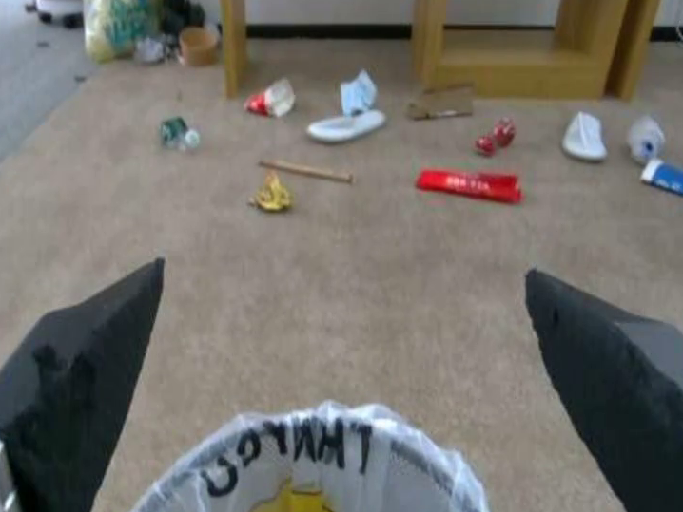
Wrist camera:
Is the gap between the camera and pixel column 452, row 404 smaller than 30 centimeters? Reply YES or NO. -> NO
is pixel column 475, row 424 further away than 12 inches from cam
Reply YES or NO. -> YES
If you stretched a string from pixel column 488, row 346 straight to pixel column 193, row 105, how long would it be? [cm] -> Around 111.5 centimeters
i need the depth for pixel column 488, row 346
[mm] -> Around 763 millimeters
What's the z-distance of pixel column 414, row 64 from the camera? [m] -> Around 1.834 meters
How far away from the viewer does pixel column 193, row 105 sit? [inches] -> Around 58.2 inches
